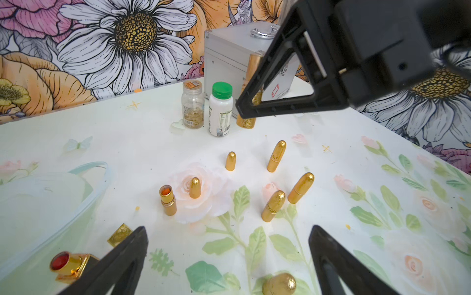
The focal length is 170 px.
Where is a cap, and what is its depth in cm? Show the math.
Pixel: (221, 87)
Edge pixels: (212, 90), (232, 90)
Span in pixels = 232 - 212 = 20 px
Actual span ≈ 3.9 cm
Distance = focal length × actual span / span in pixels = 170 × 3.9 / 20 = 33.1 cm
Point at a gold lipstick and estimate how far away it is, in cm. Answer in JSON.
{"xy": [303, 184], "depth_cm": 26.2}
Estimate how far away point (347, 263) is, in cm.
7.0
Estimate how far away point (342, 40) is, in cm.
8.4
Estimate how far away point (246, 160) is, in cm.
35.3
